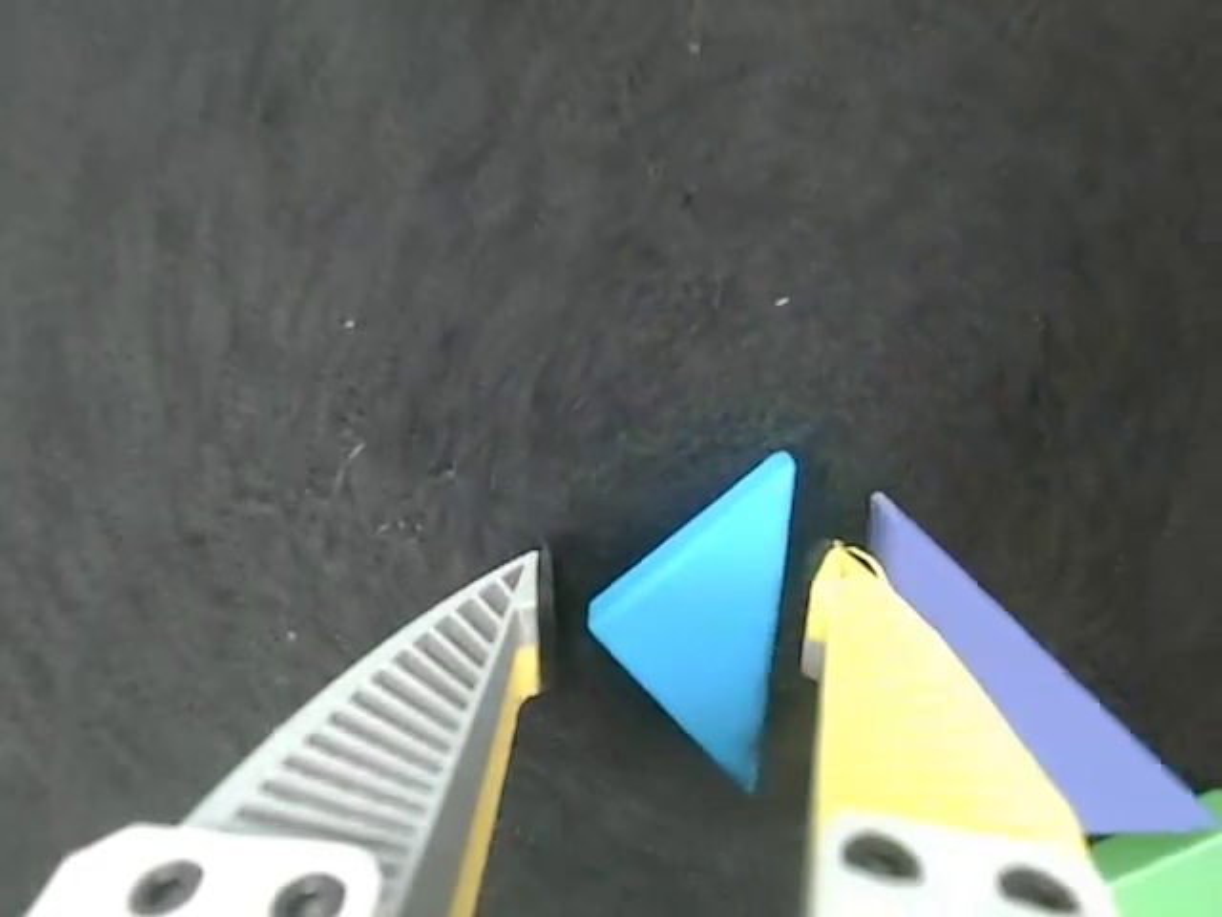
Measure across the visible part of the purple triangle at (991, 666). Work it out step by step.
Actual span ≈ 4.9 cm
Edges: (873, 552), (1161, 830)
Span in pixels = sqrt((1161 - 873)^2 + (830 - 552)^2) = 400 px
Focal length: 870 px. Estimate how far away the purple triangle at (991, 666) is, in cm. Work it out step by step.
Depth = focal length * actual span / span in pixels = 870 * 4.9 / 400 = 10.7 cm
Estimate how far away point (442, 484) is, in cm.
10.8
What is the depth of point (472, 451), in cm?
10.7
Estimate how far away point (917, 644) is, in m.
0.103
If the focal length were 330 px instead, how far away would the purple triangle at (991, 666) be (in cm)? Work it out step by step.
Depth = focal length * actual span / span in pixels = 330 * 4.9 / 400 = 4.0 cm
